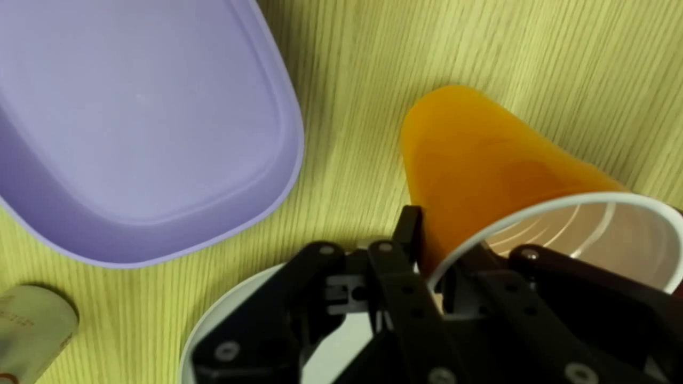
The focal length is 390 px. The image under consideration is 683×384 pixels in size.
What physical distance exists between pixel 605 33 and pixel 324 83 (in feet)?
0.522

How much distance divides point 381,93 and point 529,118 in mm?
91

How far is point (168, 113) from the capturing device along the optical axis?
0.775 ft

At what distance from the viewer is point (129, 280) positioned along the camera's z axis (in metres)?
0.285

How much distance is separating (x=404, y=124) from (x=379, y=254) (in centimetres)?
12.7

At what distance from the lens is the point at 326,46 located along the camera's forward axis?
0.222 m

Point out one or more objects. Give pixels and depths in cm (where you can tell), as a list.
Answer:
- orange cup [469, 155]
- lavender square plate [144, 117]: 23.7 cm

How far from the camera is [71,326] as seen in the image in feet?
0.934

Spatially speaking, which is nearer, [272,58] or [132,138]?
[272,58]

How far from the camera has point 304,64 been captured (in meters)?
0.226

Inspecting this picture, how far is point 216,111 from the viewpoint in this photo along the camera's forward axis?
0.236 meters

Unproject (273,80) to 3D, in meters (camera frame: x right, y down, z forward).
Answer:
(-0.041, -0.064, 0.226)

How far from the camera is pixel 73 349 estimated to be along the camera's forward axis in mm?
310

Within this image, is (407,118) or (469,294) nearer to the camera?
(469,294)

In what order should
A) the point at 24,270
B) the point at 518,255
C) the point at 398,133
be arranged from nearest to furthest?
the point at 518,255, the point at 398,133, the point at 24,270

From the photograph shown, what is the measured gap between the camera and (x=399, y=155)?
0.246m

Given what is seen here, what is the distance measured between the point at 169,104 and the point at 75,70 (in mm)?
55

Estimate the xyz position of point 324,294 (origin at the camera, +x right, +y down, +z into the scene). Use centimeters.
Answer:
(-0.5, 2.7, 10.5)
